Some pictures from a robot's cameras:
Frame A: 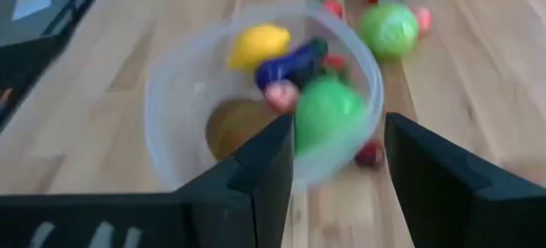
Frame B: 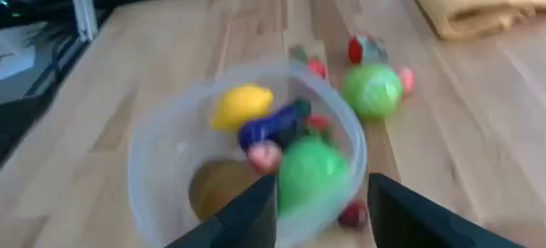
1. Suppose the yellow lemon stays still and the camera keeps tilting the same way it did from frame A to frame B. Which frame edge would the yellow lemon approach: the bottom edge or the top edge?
the bottom edge
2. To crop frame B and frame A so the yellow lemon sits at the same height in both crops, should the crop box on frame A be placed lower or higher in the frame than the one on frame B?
higher
